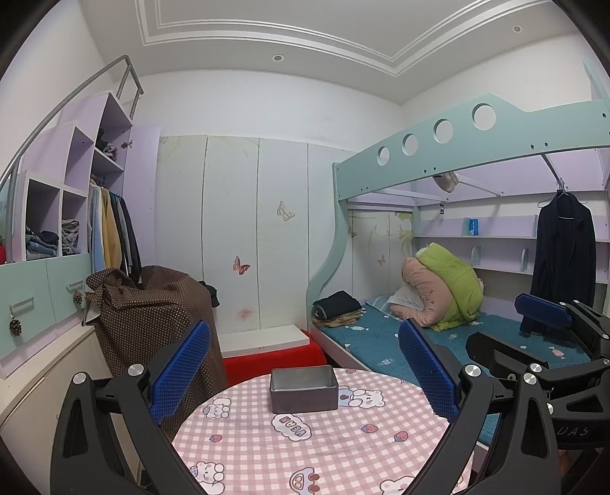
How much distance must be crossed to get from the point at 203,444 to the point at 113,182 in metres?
1.673

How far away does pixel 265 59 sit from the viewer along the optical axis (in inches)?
57.87

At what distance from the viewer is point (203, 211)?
1542 millimetres

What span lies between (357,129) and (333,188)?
0.715m

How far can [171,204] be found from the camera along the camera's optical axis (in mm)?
1448

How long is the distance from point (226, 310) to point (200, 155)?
3.817 ft

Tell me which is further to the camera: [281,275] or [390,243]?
[390,243]

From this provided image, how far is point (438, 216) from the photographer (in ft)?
6.430

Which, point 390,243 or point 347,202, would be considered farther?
point 390,243

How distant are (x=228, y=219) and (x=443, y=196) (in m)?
1.863

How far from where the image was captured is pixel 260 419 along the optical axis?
406 millimetres

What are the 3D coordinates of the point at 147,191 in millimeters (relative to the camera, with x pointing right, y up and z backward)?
(-1090, 435, -1315)

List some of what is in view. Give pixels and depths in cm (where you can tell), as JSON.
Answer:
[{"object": "small dark grey metal box", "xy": [304, 389], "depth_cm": 42.8}, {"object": "red stool", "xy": [275, 358], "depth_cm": 140.9}, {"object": "pink checked cloth", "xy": [324, 449], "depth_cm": 31.7}, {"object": "blue sheet", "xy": [446, 341]}]

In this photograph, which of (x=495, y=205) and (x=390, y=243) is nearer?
(x=495, y=205)

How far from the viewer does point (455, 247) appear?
177.7cm

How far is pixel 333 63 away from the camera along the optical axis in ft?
5.144

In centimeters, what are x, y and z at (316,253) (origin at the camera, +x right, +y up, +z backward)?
(8.3, 1.6, -188.1)

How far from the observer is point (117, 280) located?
93.5cm
